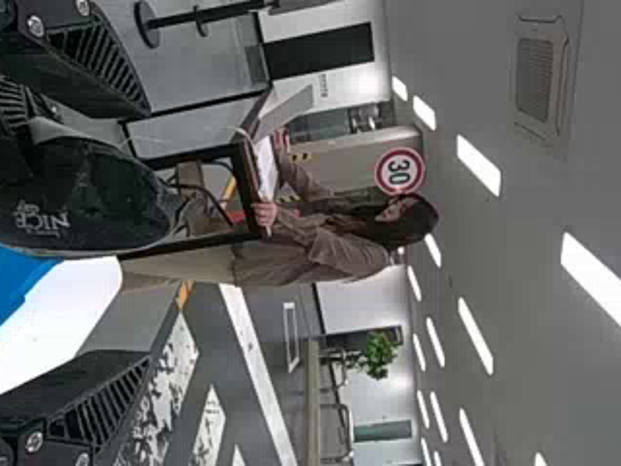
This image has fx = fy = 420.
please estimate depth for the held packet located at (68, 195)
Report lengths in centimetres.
I'd say 17.6 cm.
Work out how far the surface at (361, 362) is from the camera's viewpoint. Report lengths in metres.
That's 9.473 m.
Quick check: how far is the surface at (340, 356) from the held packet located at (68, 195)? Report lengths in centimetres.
About 971.9 cm, straight-line.
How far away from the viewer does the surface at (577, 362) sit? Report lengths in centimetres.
Maybe 319.5 cm.
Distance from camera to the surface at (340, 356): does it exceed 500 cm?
Yes.
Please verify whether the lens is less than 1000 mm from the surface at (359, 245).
No.
